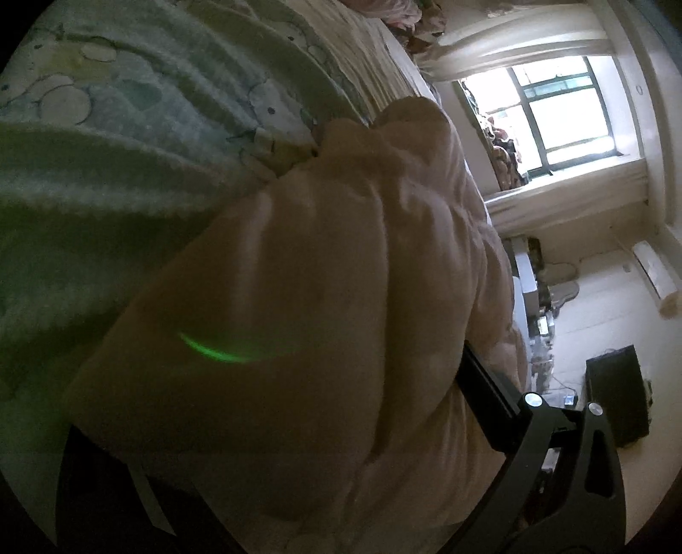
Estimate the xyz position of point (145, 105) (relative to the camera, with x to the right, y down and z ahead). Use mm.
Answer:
(-101, -86, 87)

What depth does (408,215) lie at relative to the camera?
0.091 meters

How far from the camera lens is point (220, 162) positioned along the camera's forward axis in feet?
0.390

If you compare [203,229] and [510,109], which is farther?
[510,109]

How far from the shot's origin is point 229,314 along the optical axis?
0.061 meters

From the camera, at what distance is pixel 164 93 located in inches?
3.85

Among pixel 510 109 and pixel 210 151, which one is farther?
pixel 510 109

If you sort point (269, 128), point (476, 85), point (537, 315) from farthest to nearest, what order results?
point (476, 85)
point (537, 315)
point (269, 128)

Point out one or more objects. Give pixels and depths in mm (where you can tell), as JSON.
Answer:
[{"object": "thick pale pink quilted comforter", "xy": [320, 298], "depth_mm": 70}, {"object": "bright window", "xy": [559, 111]}, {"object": "black box", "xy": [618, 396]}, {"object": "light blue cartoon-print sheet", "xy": [107, 128]}]

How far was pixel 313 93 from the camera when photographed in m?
0.203

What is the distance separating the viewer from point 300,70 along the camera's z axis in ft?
0.631

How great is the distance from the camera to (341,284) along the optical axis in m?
0.073

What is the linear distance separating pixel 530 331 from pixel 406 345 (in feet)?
7.908

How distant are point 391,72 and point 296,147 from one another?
0.563m

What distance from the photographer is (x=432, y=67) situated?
5.239 feet

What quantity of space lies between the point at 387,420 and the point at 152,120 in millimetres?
163

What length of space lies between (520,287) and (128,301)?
8.040 ft

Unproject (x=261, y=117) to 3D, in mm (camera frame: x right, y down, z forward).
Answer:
(-56, -110, 159)
